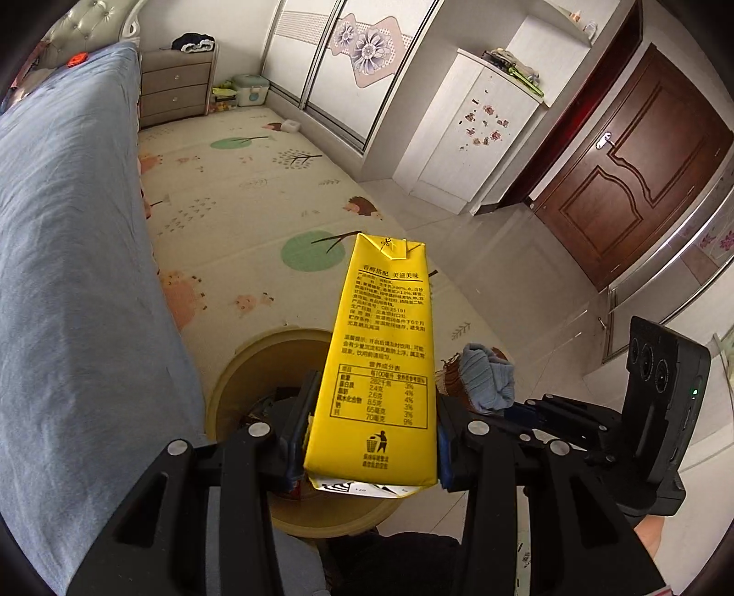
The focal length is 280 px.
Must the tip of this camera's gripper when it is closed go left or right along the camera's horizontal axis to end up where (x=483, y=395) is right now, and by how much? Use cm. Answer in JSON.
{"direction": "right", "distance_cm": 6.8}

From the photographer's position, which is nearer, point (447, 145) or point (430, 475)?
point (430, 475)

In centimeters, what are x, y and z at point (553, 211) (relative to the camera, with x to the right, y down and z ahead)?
(148.2, -76.2, 181.3)

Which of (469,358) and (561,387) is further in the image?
(561,387)

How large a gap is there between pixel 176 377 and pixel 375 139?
3.662ft

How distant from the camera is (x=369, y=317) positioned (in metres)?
0.107

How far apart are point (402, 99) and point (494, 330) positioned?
96.9 cm

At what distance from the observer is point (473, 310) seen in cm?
97.4

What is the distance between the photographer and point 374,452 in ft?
0.236

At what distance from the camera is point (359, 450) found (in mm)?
72

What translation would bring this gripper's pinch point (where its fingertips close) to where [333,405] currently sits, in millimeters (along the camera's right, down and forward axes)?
(-10, -5, -50)

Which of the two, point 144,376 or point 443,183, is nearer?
point 144,376

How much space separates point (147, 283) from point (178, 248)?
49.2 cm

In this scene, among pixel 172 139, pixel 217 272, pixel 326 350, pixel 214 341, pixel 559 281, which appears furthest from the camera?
pixel 559 281

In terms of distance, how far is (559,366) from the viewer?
1031 millimetres

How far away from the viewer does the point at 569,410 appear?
159 mm

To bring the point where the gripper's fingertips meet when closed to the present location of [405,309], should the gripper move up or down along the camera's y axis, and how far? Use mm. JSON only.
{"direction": "up", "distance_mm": 34}

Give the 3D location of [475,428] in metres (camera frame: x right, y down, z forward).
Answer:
(0.033, 0.038, 0.077)

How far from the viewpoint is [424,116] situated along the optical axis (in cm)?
101.6

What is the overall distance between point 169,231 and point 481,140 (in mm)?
1225

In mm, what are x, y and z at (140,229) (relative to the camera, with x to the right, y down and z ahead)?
(-375, -126, 338)

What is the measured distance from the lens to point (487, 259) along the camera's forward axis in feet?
4.075

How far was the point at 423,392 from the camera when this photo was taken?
0.286ft

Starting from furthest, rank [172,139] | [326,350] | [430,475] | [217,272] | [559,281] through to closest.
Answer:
[559,281], [172,139], [217,272], [326,350], [430,475]

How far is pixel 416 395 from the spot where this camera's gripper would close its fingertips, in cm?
4.8

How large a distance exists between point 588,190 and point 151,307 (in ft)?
8.068

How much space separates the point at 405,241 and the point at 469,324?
2.794 feet
